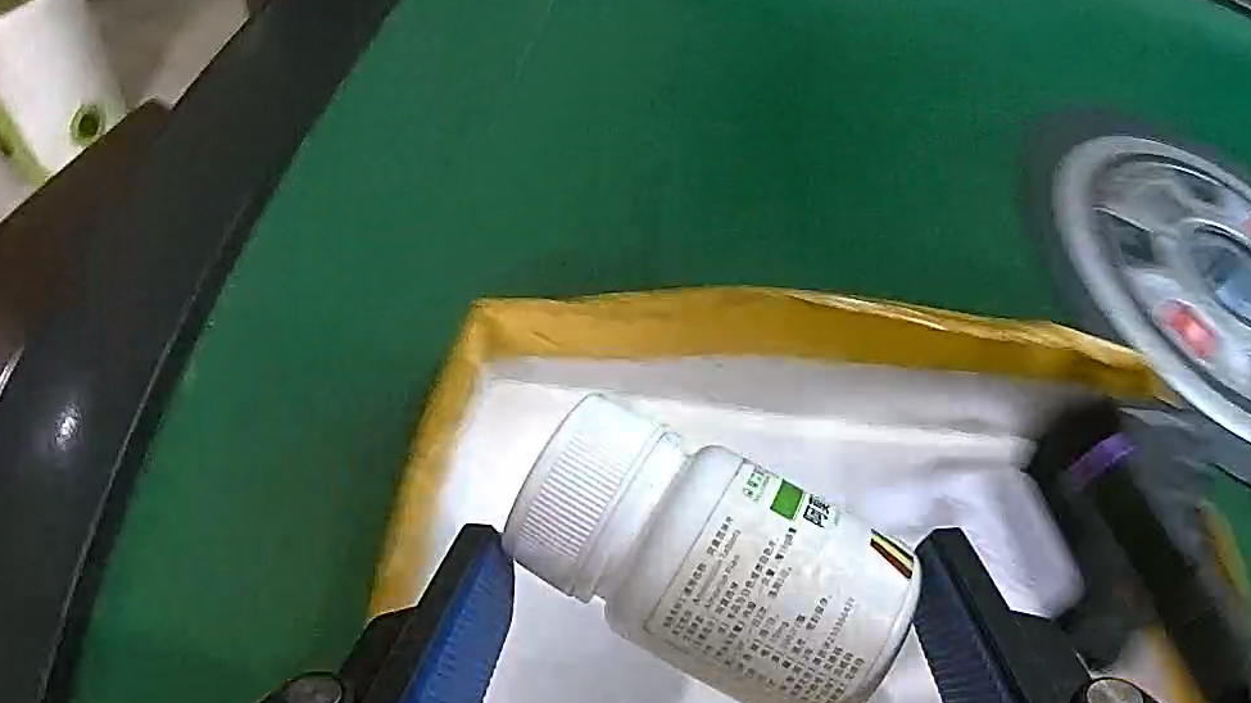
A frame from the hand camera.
Which way does the ribbed cap at pixel x=597, y=445 have to go in the picture to reach the white pill bottle? Up or down?
=> down
Given a maximum jaw aperture of 2 inches, is the white pill bottle too wide to be grasped between the jaws? Return a boolean.
=> false
